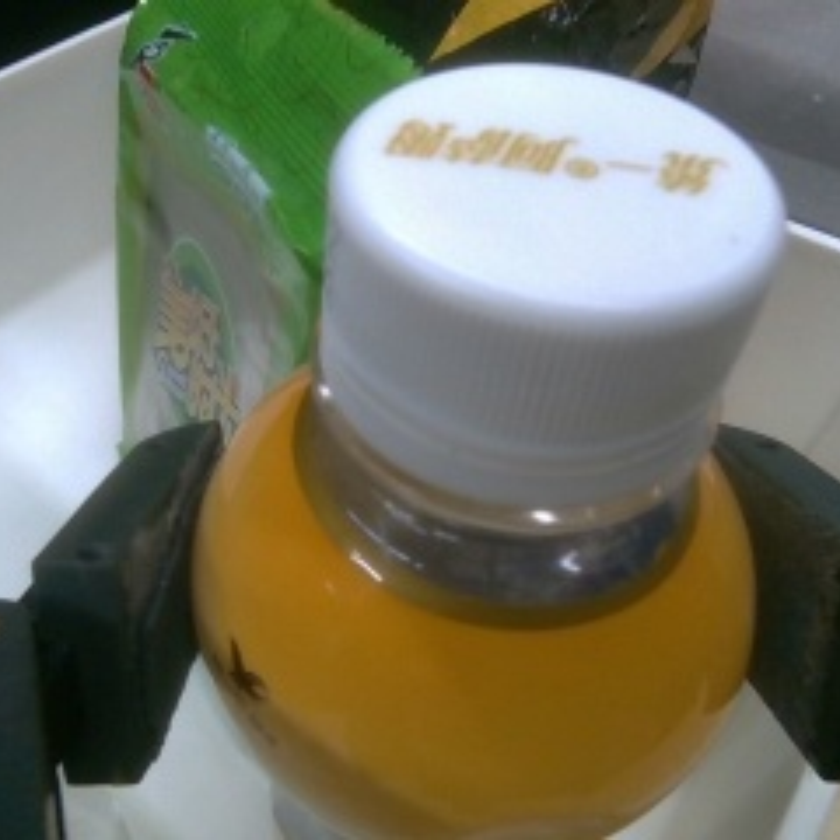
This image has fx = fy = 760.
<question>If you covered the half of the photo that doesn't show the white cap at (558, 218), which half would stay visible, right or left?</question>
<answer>Right</answer>
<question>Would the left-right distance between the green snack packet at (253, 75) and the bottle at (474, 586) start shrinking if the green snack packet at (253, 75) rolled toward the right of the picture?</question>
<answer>Yes</answer>
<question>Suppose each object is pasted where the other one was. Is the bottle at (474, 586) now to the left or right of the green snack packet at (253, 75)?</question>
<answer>Left</answer>
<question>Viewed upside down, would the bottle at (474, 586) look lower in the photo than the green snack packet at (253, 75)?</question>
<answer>No</answer>
